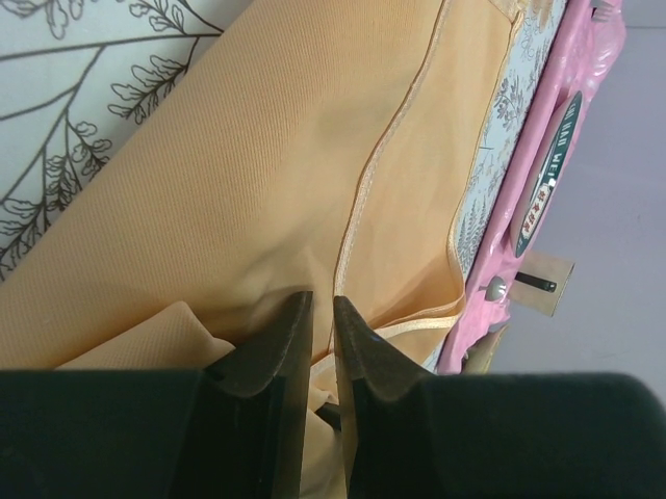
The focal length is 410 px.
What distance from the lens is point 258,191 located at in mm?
102

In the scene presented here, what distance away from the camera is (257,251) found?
110 mm

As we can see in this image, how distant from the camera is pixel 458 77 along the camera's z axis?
0.21 metres

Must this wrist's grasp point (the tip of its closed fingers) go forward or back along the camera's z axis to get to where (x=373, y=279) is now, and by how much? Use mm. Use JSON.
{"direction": "forward", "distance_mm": 53}

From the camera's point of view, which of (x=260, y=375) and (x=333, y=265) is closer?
(x=260, y=375)

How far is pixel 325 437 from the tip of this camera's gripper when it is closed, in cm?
6.7

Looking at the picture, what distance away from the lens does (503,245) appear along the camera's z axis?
46.9 centimetres

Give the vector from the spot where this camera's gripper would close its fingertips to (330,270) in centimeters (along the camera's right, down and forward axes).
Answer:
(0.4, -1.1, 1.4)

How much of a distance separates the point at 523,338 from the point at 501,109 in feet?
1.99

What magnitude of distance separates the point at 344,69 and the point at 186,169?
58 mm

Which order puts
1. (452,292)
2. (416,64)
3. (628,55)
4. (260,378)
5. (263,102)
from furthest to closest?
(628,55) → (452,292) → (416,64) → (263,102) → (260,378)

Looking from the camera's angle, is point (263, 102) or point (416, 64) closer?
point (263, 102)

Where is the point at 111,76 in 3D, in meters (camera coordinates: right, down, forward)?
(-0.038, -0.032, 0.072)

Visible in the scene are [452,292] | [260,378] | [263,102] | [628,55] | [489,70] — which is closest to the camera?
[260,378]

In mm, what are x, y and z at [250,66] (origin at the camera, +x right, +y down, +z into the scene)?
(-17, -42, 91)

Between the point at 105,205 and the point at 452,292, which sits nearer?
the point at 105,205

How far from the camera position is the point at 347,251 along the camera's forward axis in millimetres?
167

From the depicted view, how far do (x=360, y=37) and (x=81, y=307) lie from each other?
102 millimetres

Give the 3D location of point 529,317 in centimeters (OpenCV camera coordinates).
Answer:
(38.9, 12.2, 77.2)

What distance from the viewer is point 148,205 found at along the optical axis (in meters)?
0.08

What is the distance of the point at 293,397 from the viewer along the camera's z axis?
0.293 feet

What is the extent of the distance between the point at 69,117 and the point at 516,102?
0.34m

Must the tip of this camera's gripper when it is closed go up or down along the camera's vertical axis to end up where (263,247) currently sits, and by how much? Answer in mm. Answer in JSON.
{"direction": "up", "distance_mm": 19}

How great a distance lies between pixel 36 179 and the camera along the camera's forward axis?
0.07 metres

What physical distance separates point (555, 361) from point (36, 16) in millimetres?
872

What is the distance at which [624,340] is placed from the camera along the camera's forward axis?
695 mm

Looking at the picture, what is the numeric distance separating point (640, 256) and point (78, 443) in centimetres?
84.8
